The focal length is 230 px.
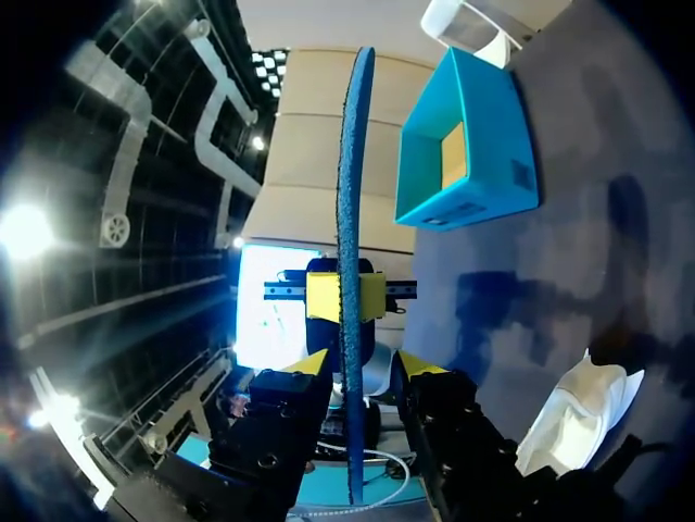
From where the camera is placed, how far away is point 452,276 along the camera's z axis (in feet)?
1.78

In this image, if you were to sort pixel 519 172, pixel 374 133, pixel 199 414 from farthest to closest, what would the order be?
pixel 199 414 → pixel 374 133 → pixel 519 172

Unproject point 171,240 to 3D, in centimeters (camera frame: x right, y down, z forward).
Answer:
(-375.8, -52.1, 329.2)

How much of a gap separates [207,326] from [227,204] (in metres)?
3.04

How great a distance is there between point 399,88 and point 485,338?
2500 mm

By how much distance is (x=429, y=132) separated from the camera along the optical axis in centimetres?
57.2

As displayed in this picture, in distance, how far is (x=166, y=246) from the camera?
3.19m

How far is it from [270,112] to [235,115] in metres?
0.92

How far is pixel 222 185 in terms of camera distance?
4488 millimetres

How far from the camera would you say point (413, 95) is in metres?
1.89

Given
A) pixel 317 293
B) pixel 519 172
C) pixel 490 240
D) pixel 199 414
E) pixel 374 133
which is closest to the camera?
pixel 317 293

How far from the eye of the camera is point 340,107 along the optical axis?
1935 mm

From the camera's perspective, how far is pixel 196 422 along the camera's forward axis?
346.6 centimetres

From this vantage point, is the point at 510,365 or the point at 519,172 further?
the point at 510,365

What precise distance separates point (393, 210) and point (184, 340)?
5.05m

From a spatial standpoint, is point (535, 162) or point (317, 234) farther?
point (317, 234)

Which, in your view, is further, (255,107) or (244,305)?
(255,107)

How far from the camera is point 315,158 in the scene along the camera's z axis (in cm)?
206.5

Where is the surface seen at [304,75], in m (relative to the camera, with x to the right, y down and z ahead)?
(-0.612, -2.012, 1.714)

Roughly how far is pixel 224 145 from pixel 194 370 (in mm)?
5308

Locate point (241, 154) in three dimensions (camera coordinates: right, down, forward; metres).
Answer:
(-3.102, -2.875, 4.746)

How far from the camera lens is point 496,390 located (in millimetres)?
309

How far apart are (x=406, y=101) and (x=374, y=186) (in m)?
1.04
